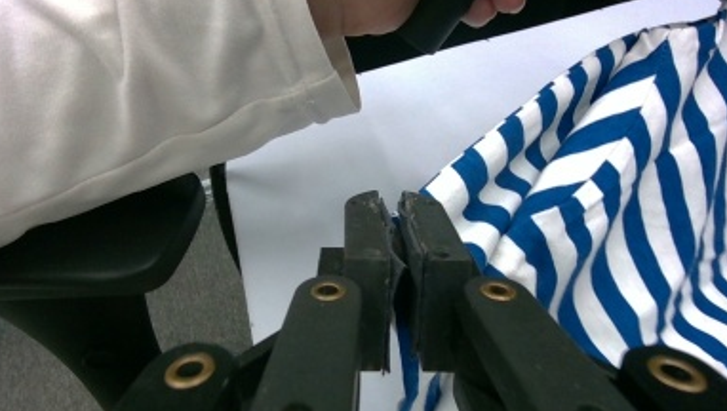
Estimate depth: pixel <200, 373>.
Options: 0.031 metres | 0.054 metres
0.054 metres
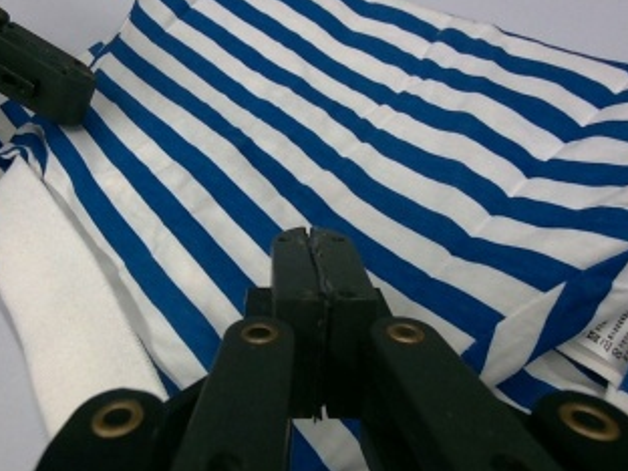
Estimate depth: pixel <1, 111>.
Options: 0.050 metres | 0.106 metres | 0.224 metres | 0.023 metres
0.224 metres
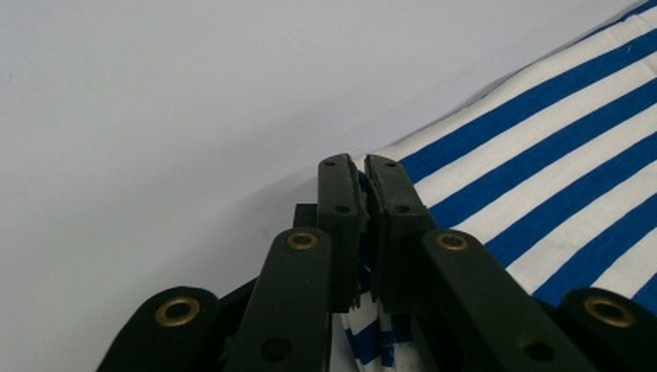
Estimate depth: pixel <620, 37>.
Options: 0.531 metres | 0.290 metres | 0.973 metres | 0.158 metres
0.158 metres
